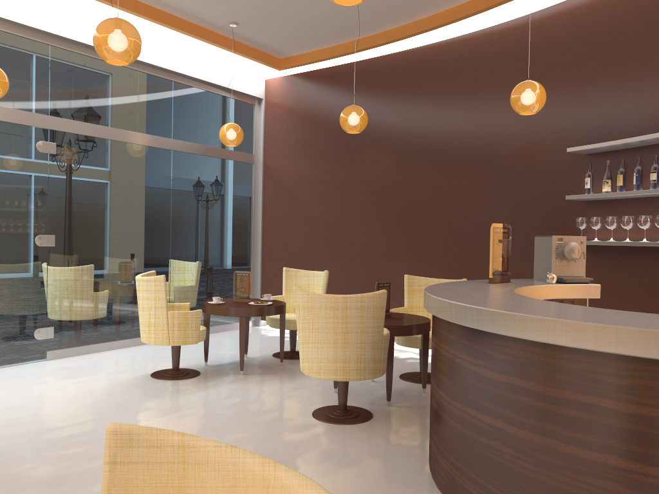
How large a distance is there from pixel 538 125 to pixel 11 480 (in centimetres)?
545

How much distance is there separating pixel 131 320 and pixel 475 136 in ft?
15.3

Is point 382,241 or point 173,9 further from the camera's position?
point 382,241

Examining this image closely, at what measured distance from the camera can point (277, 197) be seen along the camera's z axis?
8605mm

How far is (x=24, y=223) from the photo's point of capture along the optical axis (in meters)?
5.95

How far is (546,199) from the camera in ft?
19.2

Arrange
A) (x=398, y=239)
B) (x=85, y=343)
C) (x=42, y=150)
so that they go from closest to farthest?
1. (x=42, y=150)
2. (x=85, y=343)
3. (x=398, y=239)

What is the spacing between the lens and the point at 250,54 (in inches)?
309

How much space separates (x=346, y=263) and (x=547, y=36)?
3.70 meters

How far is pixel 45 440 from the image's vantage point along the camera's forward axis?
3801 mm

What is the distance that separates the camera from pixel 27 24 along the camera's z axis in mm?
5835

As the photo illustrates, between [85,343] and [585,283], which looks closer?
[585,283]

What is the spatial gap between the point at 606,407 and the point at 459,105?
17.0ft

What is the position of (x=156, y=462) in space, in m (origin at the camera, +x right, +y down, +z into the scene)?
(-0.33, 0.41, 1.10)

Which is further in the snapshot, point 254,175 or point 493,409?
point 254,175

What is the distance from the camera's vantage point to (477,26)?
660 centimetres

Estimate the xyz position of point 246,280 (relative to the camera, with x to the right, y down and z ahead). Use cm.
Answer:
(-90, 36, 614)

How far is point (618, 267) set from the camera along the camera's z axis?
5.15 meters

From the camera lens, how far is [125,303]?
6.96 m

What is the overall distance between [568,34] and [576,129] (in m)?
0.96

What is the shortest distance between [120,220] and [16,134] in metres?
1.49

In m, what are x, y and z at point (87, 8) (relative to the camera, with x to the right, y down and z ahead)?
(-2.68, -2.64, 6.30)

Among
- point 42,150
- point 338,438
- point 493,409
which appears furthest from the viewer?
point 42,150
